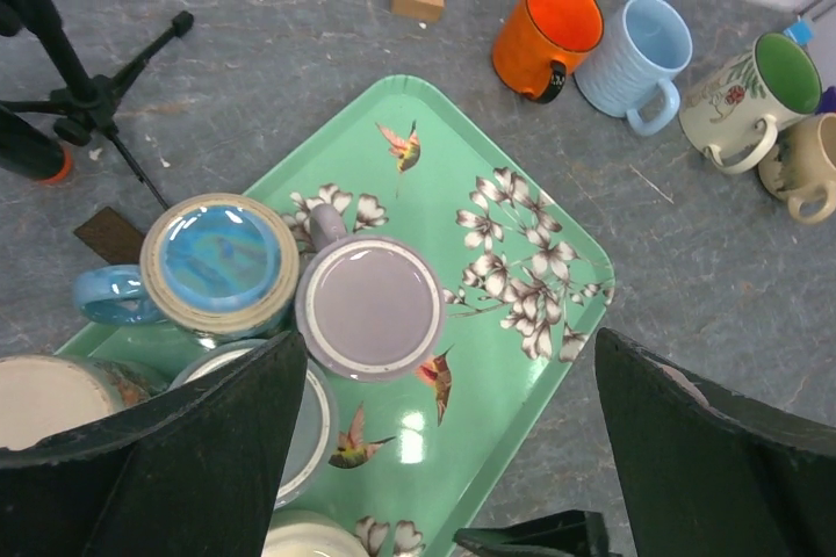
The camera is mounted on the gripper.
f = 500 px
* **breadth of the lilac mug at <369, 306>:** 10 cm.
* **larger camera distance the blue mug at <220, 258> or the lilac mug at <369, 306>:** The lilac mug.
